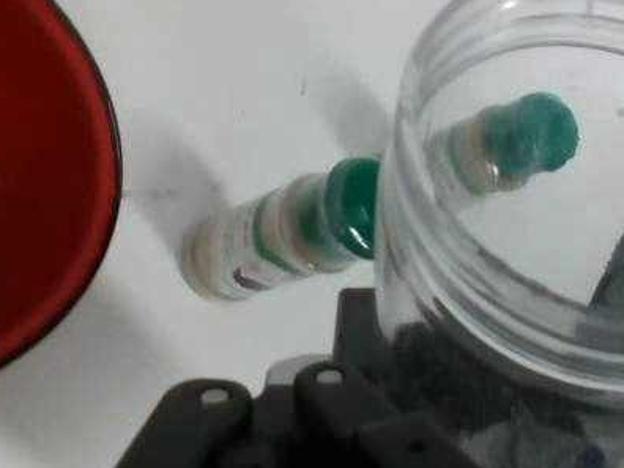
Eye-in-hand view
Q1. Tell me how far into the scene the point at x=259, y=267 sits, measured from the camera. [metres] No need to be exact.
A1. 0.36 metres

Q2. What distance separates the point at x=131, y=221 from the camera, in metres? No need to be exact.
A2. 0.39 metres

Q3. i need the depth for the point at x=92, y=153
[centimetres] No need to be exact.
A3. 32 centimetres

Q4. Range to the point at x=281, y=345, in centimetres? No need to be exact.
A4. 41 centimetres

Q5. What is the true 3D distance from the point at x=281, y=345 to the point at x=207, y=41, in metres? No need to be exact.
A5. 0.14 metres

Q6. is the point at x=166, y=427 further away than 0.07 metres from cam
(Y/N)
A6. Y

